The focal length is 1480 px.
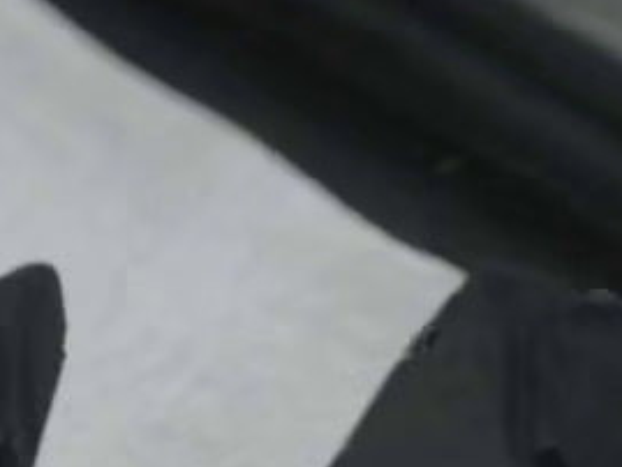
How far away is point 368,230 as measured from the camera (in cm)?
27.6

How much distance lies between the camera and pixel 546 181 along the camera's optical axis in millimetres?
284

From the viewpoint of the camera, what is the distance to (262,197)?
0.27 m

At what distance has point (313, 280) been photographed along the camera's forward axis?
26.8 cm

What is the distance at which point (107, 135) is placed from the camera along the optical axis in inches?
10.43

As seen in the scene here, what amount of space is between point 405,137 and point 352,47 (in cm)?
2.1

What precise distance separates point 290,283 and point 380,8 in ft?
0.18

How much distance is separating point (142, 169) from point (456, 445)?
0.08 meters

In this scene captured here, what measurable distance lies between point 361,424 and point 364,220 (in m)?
0.04

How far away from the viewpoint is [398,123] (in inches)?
11.18

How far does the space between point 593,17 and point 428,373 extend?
0.07 metres

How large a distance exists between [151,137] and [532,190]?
0.07 metres

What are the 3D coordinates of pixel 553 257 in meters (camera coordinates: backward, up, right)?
(-0.285, -0.005, 0.047)

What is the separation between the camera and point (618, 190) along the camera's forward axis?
28.3 cm

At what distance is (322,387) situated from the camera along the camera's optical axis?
26.2 cm

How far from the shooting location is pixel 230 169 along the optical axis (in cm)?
27.1

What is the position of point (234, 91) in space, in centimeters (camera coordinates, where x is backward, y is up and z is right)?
(-27.6, 2.6, -1.4)

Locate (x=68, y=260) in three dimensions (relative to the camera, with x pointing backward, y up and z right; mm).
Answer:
(-255, -5, -42)
